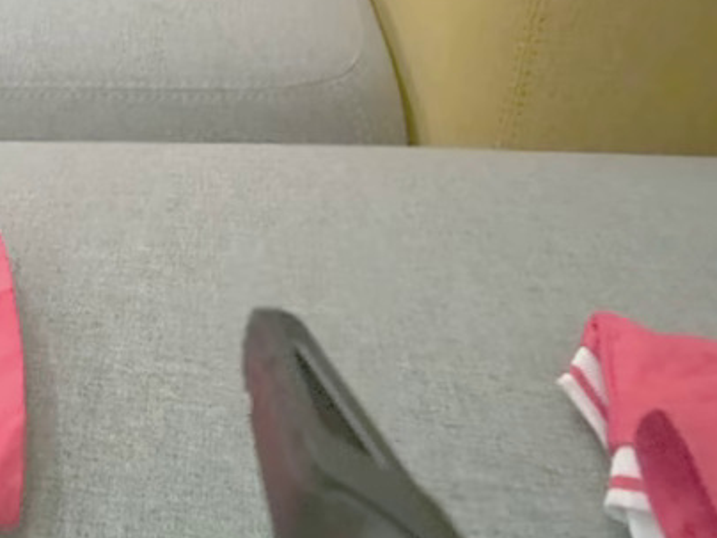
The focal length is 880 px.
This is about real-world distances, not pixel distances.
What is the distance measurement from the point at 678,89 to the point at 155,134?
27.8cm

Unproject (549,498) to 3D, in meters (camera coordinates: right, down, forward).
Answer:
(0.044, 0.056, 0.241)

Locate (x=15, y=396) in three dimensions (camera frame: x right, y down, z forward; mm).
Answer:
(-85, 33, 211)

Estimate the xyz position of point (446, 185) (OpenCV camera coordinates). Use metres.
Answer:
(0.033, -0.034, 0.383)

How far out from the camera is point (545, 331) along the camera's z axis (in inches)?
11.73

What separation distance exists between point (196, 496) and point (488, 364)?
0.328 ft

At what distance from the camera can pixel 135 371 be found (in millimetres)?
251

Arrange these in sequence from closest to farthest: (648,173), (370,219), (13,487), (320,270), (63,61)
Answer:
(13,487) → (320,270) → (370,219) → (648,173) → (63,61)

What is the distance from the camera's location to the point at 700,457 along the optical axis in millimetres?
211

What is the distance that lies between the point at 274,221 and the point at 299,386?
0.24 m

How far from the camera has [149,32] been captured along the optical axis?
0.56 meters

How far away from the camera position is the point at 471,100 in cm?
56.1

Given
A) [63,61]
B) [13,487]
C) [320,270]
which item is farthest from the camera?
[63,61]

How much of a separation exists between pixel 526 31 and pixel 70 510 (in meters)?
0.39

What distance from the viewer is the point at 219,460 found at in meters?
0.23

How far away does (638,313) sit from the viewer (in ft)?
1.03

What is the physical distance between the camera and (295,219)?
13.48 inches

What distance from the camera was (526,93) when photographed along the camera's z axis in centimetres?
53.2

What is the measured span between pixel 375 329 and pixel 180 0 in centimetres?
38.5

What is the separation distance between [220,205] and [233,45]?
9.87 inches

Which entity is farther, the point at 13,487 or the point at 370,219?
the point at 370,219

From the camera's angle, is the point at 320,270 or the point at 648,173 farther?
the point at 648,173
